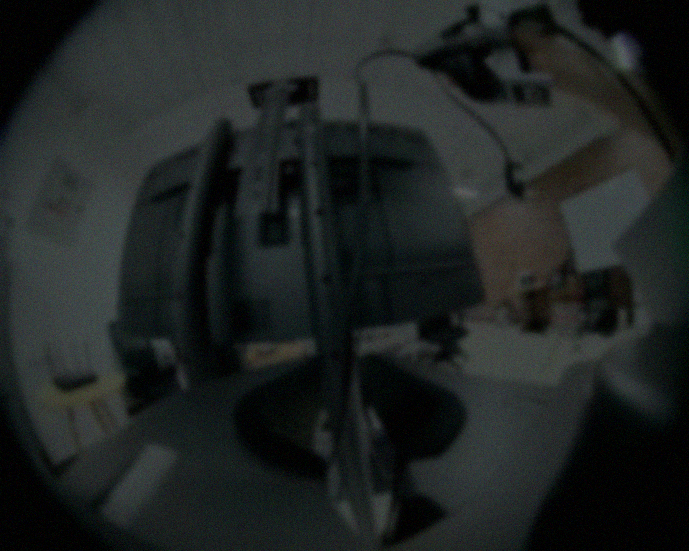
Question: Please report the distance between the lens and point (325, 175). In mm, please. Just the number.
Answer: 214

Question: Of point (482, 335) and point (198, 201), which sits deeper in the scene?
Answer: point (482, 335)

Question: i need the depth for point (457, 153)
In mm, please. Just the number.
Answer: 1754

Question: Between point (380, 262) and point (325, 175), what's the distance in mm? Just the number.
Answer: 192

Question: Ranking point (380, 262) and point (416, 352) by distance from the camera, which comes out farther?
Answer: point (416, 352)

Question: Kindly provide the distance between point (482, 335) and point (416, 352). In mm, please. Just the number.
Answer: 1506

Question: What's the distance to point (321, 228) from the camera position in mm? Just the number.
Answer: 195

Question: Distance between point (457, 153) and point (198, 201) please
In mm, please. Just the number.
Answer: 2989

